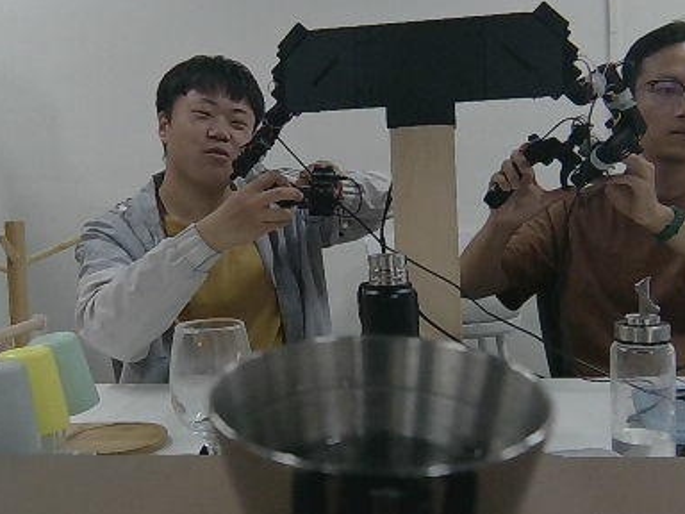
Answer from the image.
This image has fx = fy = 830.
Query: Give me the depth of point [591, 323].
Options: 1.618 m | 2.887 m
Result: 1.618 m
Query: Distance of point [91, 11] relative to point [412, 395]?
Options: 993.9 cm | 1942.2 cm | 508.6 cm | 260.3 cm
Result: 260.3 cm
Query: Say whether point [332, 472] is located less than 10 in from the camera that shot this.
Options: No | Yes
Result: Yes
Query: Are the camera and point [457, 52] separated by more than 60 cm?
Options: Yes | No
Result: Yes
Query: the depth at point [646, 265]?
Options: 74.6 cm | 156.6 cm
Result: 156.6 cm
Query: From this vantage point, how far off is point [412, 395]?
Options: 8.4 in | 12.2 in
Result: 8.4 in
